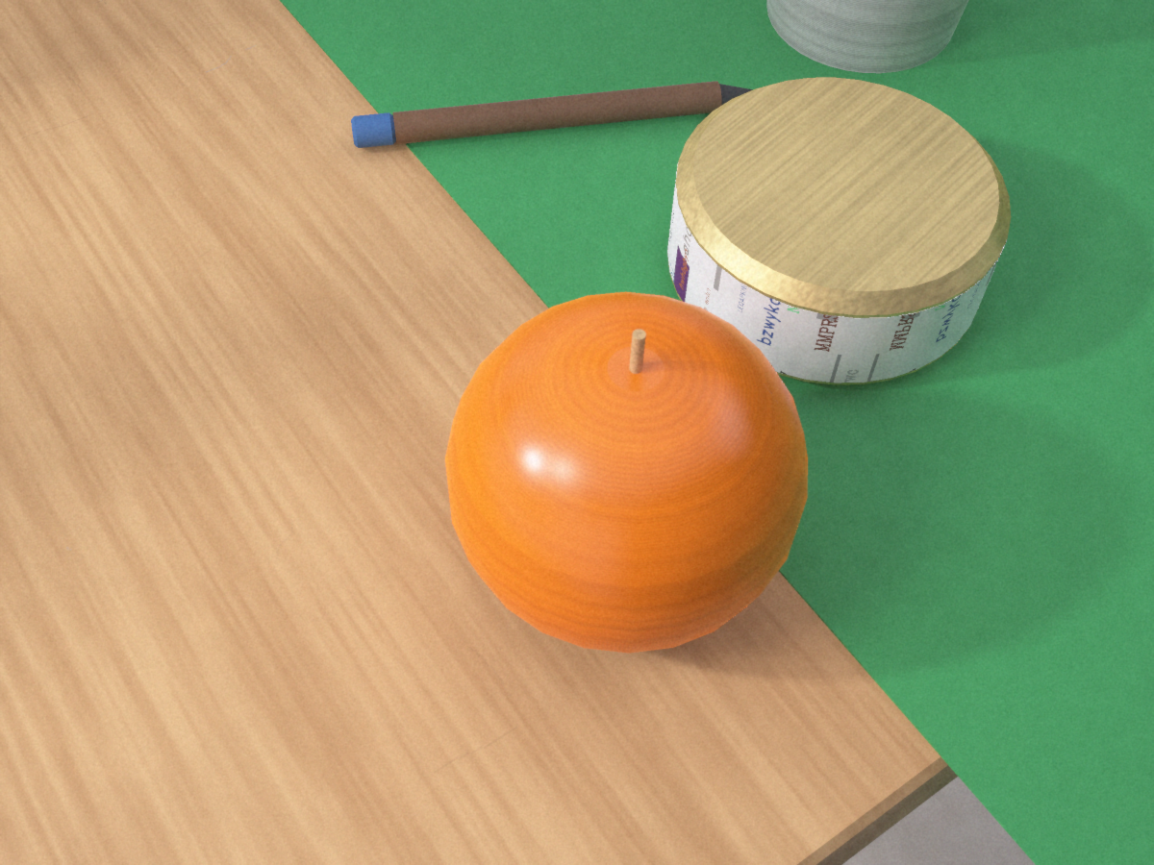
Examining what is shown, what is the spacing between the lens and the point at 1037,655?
11.34 inches

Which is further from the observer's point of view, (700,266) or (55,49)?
(55,49)

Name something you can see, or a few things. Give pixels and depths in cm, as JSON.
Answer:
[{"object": "can", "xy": [838, 227], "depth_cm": 31.5}]

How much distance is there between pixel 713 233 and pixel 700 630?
10.6 cm

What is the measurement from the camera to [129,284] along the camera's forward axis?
34.6 centimetres

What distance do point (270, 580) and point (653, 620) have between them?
9.8 cm

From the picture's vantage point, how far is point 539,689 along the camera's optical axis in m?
0.28

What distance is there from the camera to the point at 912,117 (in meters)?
0.34

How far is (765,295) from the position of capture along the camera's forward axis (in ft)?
1.01

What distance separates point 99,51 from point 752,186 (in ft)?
0.71

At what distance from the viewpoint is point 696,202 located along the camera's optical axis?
0.32 metres

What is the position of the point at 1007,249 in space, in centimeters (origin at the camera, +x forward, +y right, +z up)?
(36.0, 12.0, 5.1)

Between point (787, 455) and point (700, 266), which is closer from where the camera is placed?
point (787, 455)

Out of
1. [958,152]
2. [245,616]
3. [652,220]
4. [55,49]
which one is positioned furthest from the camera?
[55,49]

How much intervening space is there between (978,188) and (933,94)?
0.282 ft

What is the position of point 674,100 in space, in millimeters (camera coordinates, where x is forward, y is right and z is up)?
(382, 29, 99)

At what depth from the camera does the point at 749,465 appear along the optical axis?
0.24 m

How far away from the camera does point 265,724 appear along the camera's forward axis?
0.28m
